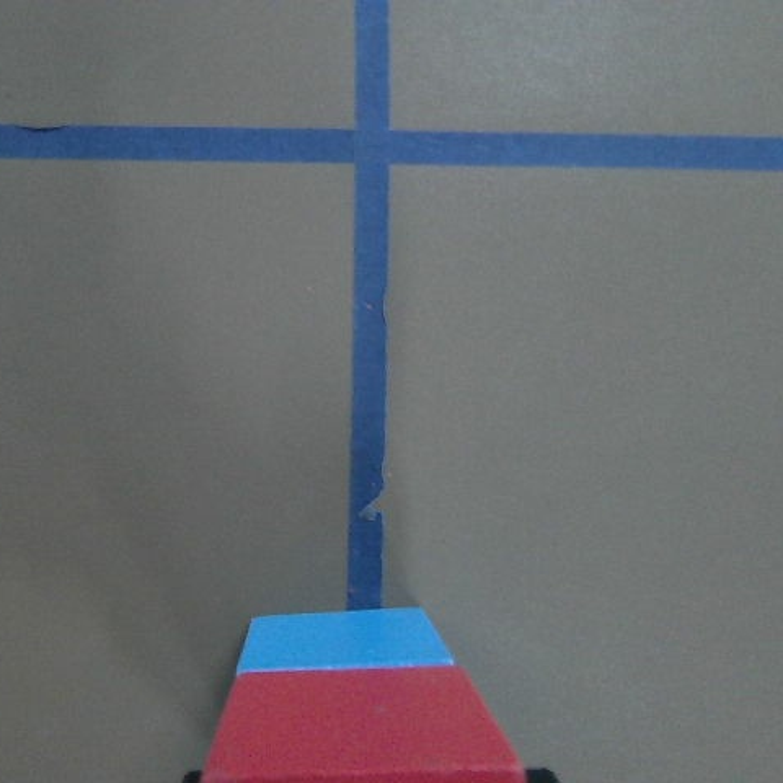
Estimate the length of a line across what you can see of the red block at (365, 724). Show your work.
Actual size ≈ 5.0 cm
Edges: (221, 724), (496, 724)
Apparent size = 496 - 221 = 275 px
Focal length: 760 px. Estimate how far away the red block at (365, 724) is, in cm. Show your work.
Depth = focal length · actual size / apparent size = 760 · 5.0 / 275 = 13.8 cm
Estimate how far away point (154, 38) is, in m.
0.218
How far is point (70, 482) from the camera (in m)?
0.213
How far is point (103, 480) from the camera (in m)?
0.214
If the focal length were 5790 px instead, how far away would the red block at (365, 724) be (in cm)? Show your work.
Depth = focal length · actual size / apparent size = 5790 · 5.0 / 275 = 105.3 cm
